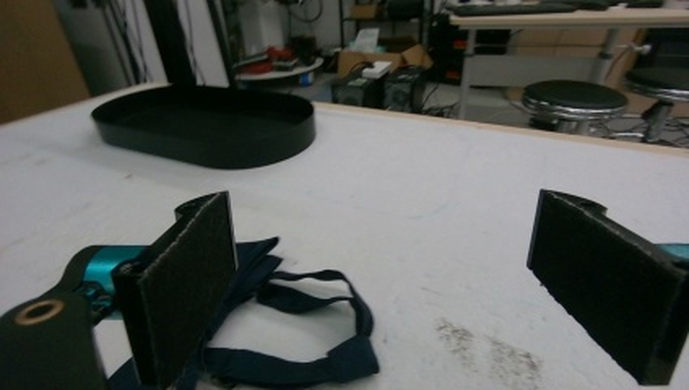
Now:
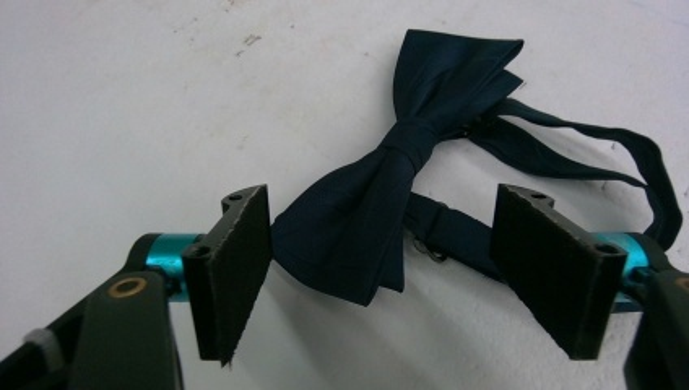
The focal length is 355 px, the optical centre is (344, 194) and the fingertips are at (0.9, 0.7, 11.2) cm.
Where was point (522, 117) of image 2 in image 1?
[281, 278]
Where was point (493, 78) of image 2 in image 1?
[259, 260]
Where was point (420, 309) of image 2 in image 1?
out of view
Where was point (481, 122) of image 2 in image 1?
[261, 288]
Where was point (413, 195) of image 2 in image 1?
[208, 349]
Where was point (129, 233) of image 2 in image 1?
out of view
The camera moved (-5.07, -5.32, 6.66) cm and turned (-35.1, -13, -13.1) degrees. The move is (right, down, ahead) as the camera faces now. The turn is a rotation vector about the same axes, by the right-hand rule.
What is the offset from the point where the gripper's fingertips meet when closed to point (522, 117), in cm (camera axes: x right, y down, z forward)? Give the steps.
In image 1: (281, 278)
Lens distortion: small
With the camera's turn undone = (281, 278) rotated by (35.1, 13, 13.1) degrees = (371, 46)
Parallax in x = 371 - 522 = -151 px
Pixels from centre = 371 - 344 = 27 px
Depth = (focal length * move right - pixels from centre * move ahead) / parallax = (355 * (-5.07) - 27 * 6.66) / (-151) = (-1799.85 - 179.82) / (-151) = -1979.67 / (-151) = 13.1 cm
Right of the camera = (x - centre x) * depth / focal length = (522 - 344) * 13.1 / 355 = 6.6 cm
Down from the camera = (y - centre y) * depth / focal length = (117 - 194) * 13.1 / 355 = -2.8 cm
Offset = (right, down, depth) - fingertips = (6.6, -2.8, 13.1) - (0.9, 0.7, 11.2) = (5.7, -3.5, 1.9) cm
Would the fingertips close on that exact spot? no
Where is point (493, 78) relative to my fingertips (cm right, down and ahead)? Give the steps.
In image 1: (259, 260)
Lens distortion: small
With the camera's turn undone = (259, 260) rotated by (35.1, 13, 13.1) degrees = (352, 21)
Parallax in x = 352 - 493 = -141 px
Pixels from centre = 352 - 344 = 8 px
Depth = (focal length * move right - pixels from centre * move ahead) / parallax = (355 * (-5.07) - 8 * 6.66) / (-141) = (-1799.85 - 53.28) / (-141) = -1853.13 / (-141) = 13.1 cm
Right of the camera = (x - centre x) * depth / focal length = (493 - 344) * 13.1 / 355 = 5.5 cm
Down from the camera = (y - centre y) * depth / focal length = (78 - 194) * 13.1 / 355 = -4.3 cm
Offset = (right, down, depth) - fingertips = (5.5, -4.3, 13.1) - (0.9, 0.7, 11.2) = (4.6, -5.0, 1.9) cm
Would the fingertips close on that exact spot? no
